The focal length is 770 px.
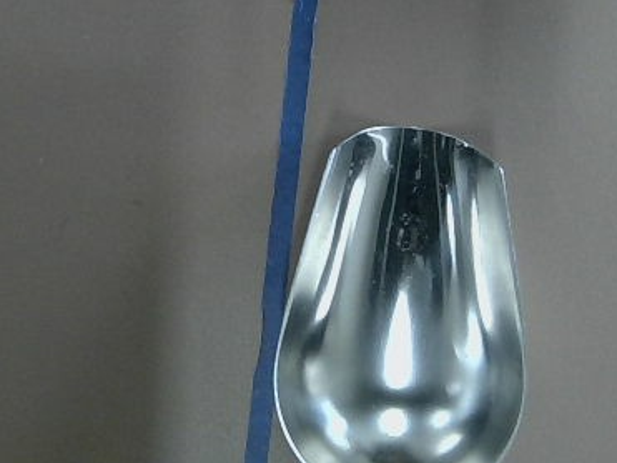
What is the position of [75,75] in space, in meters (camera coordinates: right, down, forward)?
(-0.098, -0.066, 0.322)

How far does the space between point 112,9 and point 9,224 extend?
0.102 meters

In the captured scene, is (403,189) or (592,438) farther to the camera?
(592,438)

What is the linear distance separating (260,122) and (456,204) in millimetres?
89

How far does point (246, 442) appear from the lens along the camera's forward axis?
1.138 ft

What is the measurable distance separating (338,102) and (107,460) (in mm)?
187

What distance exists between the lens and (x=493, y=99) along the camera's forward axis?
1.072ft

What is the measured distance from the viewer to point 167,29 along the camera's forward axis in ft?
1.049

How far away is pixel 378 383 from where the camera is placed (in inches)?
12.61

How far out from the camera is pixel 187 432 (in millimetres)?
346

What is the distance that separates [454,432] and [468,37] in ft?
0.539

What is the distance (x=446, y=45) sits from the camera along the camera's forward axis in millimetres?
323

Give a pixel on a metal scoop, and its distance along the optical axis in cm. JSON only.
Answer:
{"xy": [403, 325], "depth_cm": 31.8}

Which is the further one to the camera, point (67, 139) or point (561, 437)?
point (561, 437)

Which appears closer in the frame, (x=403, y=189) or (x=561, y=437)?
(x=403, y=189)

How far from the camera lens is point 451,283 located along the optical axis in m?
0.317

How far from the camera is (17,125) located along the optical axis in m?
0.324

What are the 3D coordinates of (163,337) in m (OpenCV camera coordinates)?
(-0.063, 0.046, 0.339)
